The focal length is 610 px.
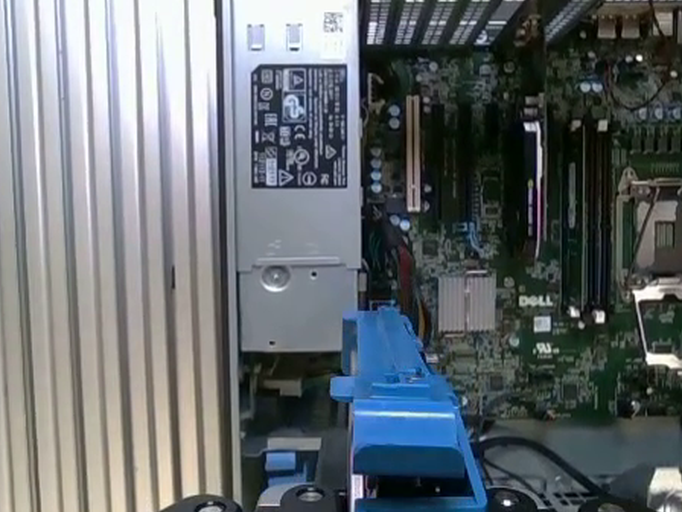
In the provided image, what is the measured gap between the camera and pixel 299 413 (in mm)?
377

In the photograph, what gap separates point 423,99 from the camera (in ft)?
1.497

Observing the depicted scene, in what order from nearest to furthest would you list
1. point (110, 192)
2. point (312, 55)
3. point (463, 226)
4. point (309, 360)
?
point (312, 55) → point (309, 360) → point (463, 226) → point (110, 192)

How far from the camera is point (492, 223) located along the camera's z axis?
467 mm

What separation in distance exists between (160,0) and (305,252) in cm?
29.0

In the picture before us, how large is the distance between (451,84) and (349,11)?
17.0 cm

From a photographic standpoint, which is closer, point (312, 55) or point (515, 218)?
point (312, 55)

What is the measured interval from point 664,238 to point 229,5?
0.365m

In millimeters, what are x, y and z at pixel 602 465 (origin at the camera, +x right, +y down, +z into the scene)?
(213, 171, 483)

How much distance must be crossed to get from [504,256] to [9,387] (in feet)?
1.376

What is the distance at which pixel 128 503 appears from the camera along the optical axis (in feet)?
1.638

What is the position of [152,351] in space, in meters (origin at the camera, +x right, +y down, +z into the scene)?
(-0.156, 0.079, 0.498)

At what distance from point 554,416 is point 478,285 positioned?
0.121 m

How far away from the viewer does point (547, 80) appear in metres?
0.465

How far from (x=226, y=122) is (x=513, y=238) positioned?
0.716ft

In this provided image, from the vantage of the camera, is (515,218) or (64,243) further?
(64,243)

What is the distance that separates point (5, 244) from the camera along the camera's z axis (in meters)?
0.496

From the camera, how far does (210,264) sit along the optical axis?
1.629 feet

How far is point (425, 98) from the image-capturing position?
17.96 inches

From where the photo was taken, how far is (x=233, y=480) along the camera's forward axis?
321 millimetres

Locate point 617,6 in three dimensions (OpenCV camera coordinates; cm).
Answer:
(19.6, -17.7, 43.0)

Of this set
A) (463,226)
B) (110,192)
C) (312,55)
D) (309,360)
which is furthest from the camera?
(110,192)
